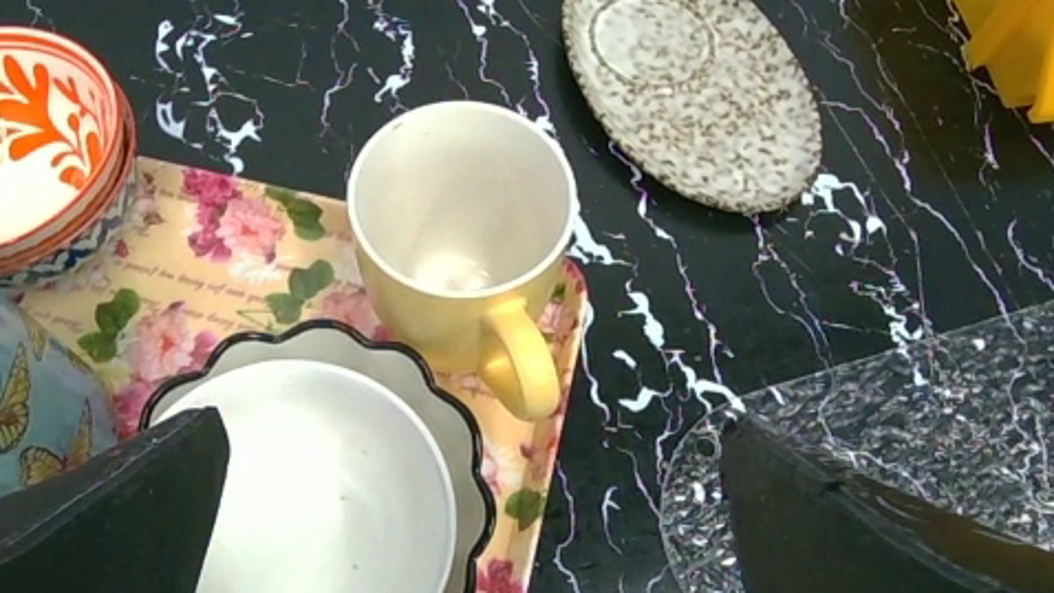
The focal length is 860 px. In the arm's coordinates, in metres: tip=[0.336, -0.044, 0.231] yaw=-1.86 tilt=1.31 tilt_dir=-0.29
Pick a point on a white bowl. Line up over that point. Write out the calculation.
White bowl: pixel (327, 567)
Spot straight below the gripper: (466, 585)
Offset right in the image ~ -0.054 m
Offset up in the image ~ 0.010 m
Image right, in the arm's axes = (cos(yaw), sin(yaw)) = (cos(-1.86), sin(-1.86)) = (-0.285, -0.958)
Image up, in the arm's axes = (-sin(yaw), cos(yaw)) = (0.958, -0.285)
Move = offset right * image right + offset up * image up = -0.054 * (-0.285, -0.958) + 0.010 * (0.958, -0.285) = (0.025, 0.049) m
Goal = tip + move = (0.336, -0.044) + (0.025, 0.049) = (0.361, 0.005) m
Distance to move = sqrt(0.025**2 + 0.049**2) = 0.055 m
Lined up to begin with (within 0.02 m)? 0.055 >= 0.02, so no
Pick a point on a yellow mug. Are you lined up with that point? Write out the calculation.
Yellow mug: pixel (464, 203)
Spot straight below the gripper: (466, 585)
Offset right in the image ~ -0.004 m
Offset up in the image ~ 0.151 m
Image right, in the arm's axes = (cos(yaw), sin(yaw)) = (cos(-1.86), sin(-1.86)) = (-0.285, -0.958)
Image up, in the arm's axes = (-sin(yaw), cos(yaw)) = (0.958, -0.285)
Move = offset right * image right + offset up * image up = -0.004 * (-0.285, -0.958) + 0.151 * (0.958, -0.285) = (0.146, -0.039) m
Goal = tip + move = (0.336, -0.044) + (0.146, -0.039) = (0.482, -0.083) m
Distance to move = sqrt(0.146**2 + (-0.039)**2) = 0.151 m
Lined up (within 0.02 m)? 0.151 >= 0.02, so no
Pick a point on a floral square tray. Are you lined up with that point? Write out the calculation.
Floral square tray: pixel (214, 259)
Spot straight below the gripper: (466, 585)
Offset right in the image ~ -0.120 m
Offset up in the image ~ 0.152 m
Image right, in the arm's axes = (cos(yaw), sin(yaw)) = (cos(-1.86), sin(-1.86)) = (-0.285, -0.958)
Image up, in the arm's axes = (-sin(yaw), cos(yaw)) = (0.958, -0.285)
Move = offset right * image right + offset up * image up = -0.120 * (-0.285, -0.958) + 0.152 * (0.958, -0.285) = (0.180, 0.072) m
Goal = tip + move = (0.336, -0.044) + (0.180, 0.072) = (0.516, 0.028) m
Distance to move = sqrt(0.180**2 + 0.072**2) = 0.194 m
Lined up (within 0.02 m)? 0.194 >= 0.02, so no
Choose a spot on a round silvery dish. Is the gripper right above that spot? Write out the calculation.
Round silvery dish: pixel (689, 78)
Spot straight below the gripper: (466, 585)
Offset right in the image ~ 0.112 m
Offset up in the image ~ 0.263 m
Image right, in the arm's axes = (cos(yaw), sin(yaw)) = (cos(-1.86), sin(-1.86)) = (-0.285, -0.958)
Image up, in the arm's axes = (-sin(yaw), cos(yaw)) = (0.958, -0.285)
Move = offset right * image right + offset up * image up = 0.112 * (-0.285, -0.958) + 0.263 * (0.958, -0.285) = (0.220, -0.182) m
Goal = tip + move = (0.336, -0.044) + (0.220, -0.182) = (0.556, -0.226) m
Distance to move = sqrt(0.220**2 + (-0.182)**2) = 0.286 m
Lined up (within 0.02 m)? 0.286 >= 0.02, so no
